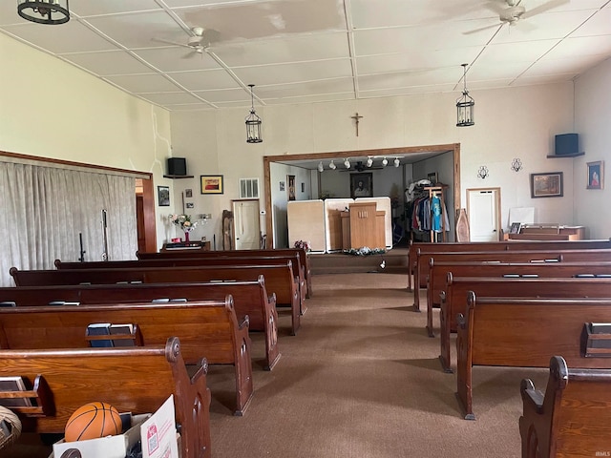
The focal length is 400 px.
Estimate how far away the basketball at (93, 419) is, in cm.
156.1
